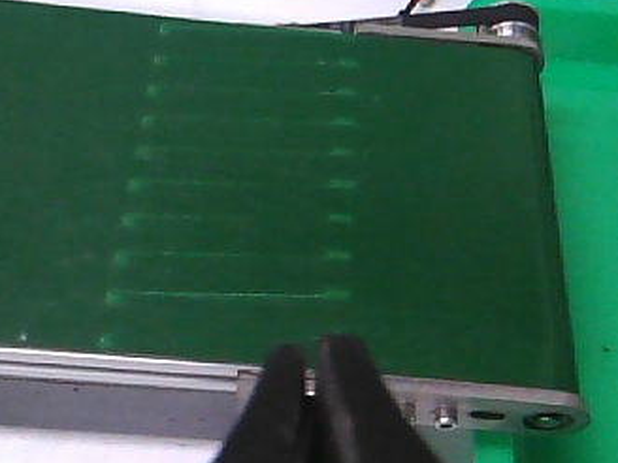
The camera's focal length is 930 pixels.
Prompt: From the camera, how far is the point at (162, 398)? No need to be exact.
Response: 0.31 metres

Prompt: Using depth, how far is the point at (421, 369) from the point at (191, 317)? No need to be exact.
Response: 0.08 metres

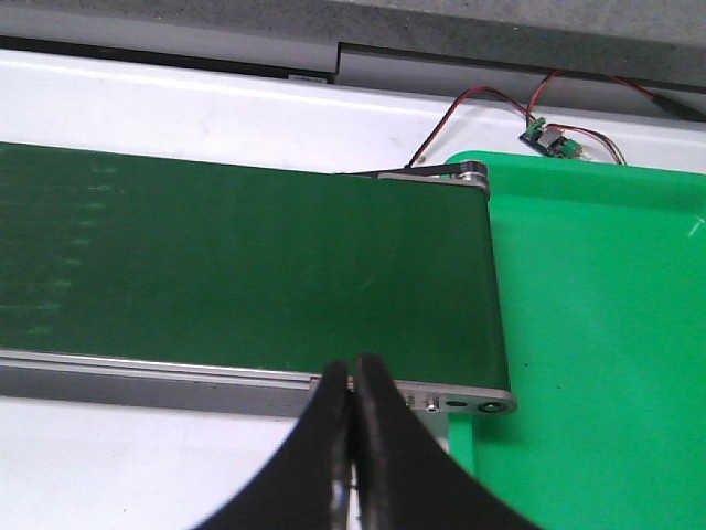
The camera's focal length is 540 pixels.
Prompt: From the camera, how far is the point at (273, 354)? No need to be exact.
Response: 0.29 metres

Prompt: Using depth, how far is the point at (114, 512) from the point at (239, 85)? No need to be exact.
Response: 0.37 metres

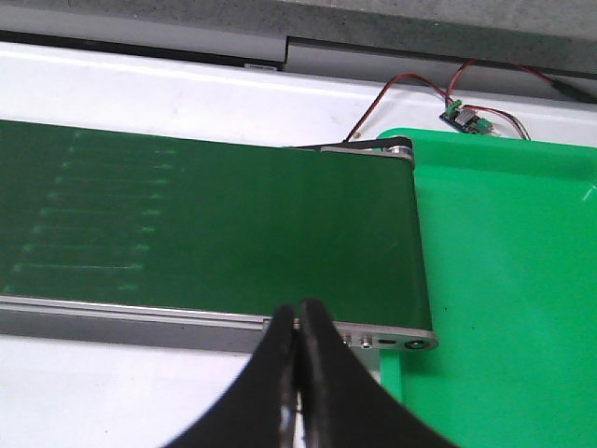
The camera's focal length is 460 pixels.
Prompt: From the camera, how far is the point at (104, 380)? No need to be exact.
Response: 0.32 metres

Prompt: Using depth, how far is the point at (245, 268) from the point at (295, 240)? No need to be exact.
Response: 0.04 metres

